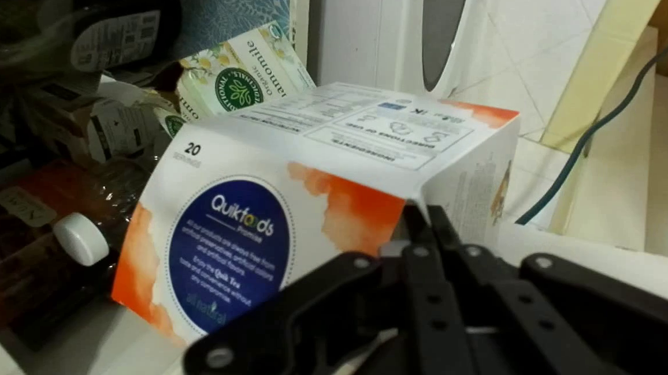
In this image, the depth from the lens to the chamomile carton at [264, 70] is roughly 0.353 metres.
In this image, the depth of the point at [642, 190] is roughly 0.605 metres.
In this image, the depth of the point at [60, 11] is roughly 0.347 metres.
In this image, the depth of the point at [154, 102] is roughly 0.322 metres.
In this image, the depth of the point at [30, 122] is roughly 0.428 metres.
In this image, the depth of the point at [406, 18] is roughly 0.419 metres.
